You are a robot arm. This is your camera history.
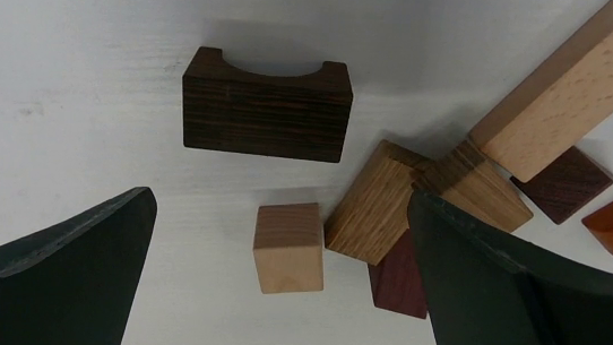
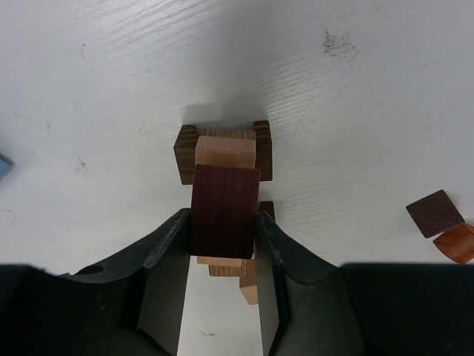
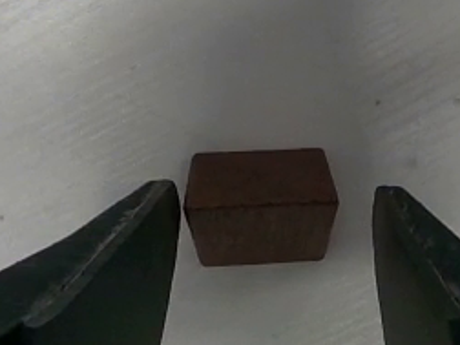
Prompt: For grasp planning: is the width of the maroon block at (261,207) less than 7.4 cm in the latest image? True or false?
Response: True.

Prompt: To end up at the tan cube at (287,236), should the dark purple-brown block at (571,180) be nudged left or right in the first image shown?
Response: left

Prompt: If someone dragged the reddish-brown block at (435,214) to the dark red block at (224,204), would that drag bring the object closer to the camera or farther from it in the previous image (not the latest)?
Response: closer

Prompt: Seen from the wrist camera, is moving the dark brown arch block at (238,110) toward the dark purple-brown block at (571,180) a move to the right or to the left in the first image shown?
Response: right

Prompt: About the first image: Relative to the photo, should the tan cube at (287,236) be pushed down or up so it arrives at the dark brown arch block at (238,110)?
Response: up

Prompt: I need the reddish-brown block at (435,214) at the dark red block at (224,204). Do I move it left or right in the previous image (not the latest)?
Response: left

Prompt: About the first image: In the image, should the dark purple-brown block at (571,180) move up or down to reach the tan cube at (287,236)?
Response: down

